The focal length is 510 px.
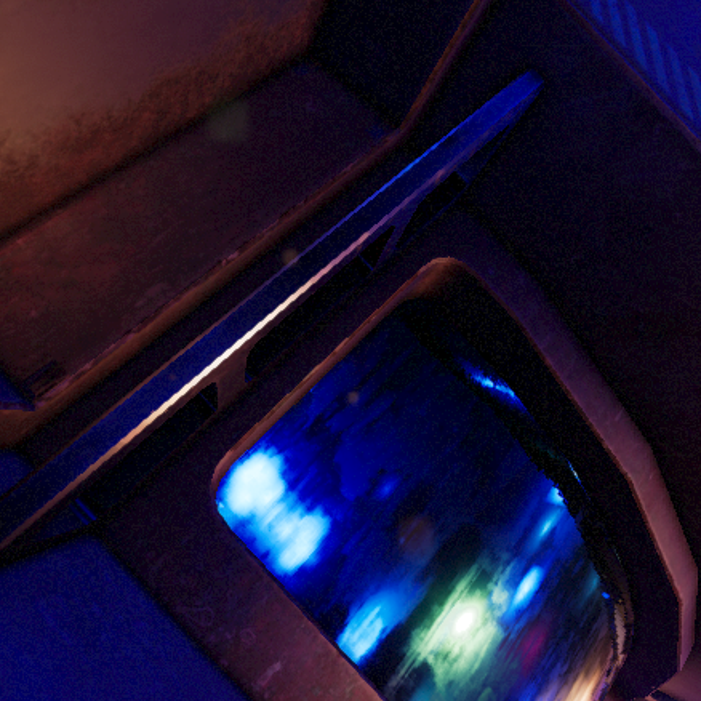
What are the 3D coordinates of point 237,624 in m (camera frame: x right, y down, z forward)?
(-0.26, 0.62, 1.16)

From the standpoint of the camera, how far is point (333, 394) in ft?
5.42

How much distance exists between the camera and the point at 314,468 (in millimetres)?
1576

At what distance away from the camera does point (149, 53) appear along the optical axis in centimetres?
106

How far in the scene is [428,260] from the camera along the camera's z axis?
5.12 ft

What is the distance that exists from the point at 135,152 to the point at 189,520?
0.92 m

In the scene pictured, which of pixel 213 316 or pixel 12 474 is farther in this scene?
pixel 213 316

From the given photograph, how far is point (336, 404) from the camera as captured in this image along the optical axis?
1647 mm

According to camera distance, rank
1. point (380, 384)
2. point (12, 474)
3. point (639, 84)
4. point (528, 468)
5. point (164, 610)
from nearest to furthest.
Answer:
point (12, 474) → point (164, 610) → point (639, 84) → point (380, 384) → point (528, 468)

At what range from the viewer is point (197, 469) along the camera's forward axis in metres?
1.21

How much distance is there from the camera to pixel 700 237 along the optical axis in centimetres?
136

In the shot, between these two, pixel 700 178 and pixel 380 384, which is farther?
pixel 380 384

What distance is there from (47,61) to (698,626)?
3170mm

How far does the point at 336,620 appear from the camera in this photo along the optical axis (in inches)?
59.3

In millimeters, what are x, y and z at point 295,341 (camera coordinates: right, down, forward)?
(-145, -23, 1298)

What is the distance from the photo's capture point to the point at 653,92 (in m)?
1.24

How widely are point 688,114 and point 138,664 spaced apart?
65.9 inches

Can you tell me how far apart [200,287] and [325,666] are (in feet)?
3.14

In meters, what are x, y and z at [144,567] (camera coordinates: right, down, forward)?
(-0.46, 0.48, 1.13)

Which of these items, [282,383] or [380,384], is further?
[380,384]

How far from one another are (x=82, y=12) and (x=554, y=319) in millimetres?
1481

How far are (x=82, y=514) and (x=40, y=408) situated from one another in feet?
0.77

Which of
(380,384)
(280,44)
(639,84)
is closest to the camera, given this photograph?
(639,84)
